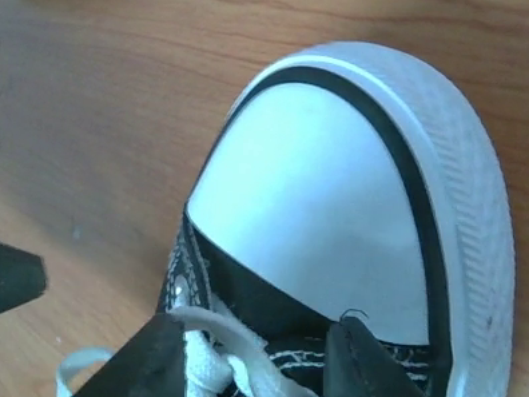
**Question:** Q: in the end effector's frame, how should the end effector translate to align with the shoe seen at (347, 197)? Answer in a sentence.
**Answer:** You'd go 1.8 centimetres right and 1.9 centimetres up.

**Question:** How far to go forward till I'm level with the shoe seen at (347, 197)? Tell me briefly.
**Answer:** 2.2 centimetres or so.

